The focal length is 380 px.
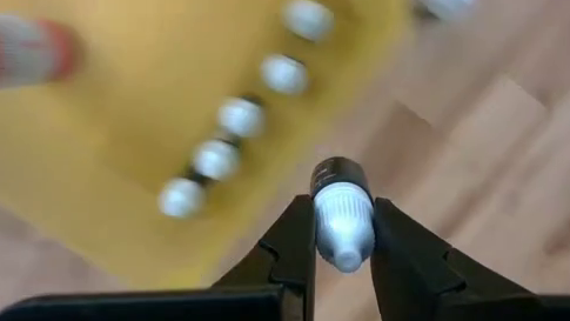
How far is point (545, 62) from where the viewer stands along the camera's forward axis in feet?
0.693

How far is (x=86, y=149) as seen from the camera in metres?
0.242

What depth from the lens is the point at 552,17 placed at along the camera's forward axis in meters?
0.204

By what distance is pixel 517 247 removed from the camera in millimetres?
244

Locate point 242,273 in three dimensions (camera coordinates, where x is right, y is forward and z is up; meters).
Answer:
(-0.007, 0.065, -0.019)

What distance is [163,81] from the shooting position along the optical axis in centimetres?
22.8

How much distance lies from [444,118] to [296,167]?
9.6 centimetres

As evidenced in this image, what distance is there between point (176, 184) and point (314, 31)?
108 millimetres

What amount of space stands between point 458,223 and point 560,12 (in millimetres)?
140

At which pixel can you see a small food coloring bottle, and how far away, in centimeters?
(342, 223), 9.4 centimeters

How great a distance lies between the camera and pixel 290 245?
76mm

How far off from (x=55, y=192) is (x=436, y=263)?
0.252 metres

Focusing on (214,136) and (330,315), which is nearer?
(214,136)

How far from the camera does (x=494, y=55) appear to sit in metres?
0.212

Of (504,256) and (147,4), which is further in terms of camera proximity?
(504,256)

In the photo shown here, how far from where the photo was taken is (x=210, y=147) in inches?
7.69

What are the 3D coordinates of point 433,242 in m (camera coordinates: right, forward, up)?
(0.030, 0.076, -0.017)

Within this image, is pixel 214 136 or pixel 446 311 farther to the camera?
pixel 214 136
